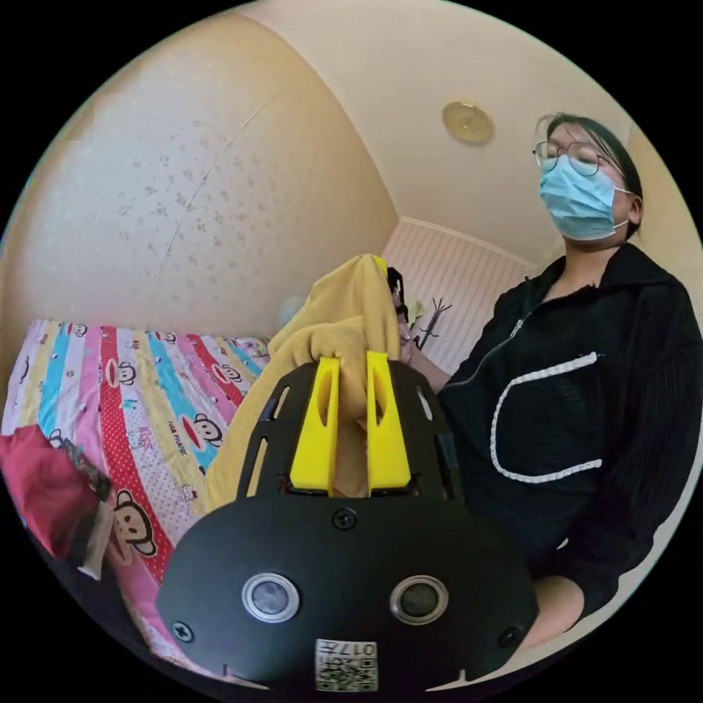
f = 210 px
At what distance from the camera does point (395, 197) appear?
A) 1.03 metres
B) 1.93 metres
B
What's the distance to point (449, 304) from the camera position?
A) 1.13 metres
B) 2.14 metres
B
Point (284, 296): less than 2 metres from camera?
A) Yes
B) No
A
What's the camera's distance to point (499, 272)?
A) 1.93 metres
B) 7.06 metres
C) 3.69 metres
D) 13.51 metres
A
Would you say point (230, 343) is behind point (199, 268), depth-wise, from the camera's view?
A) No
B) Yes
B
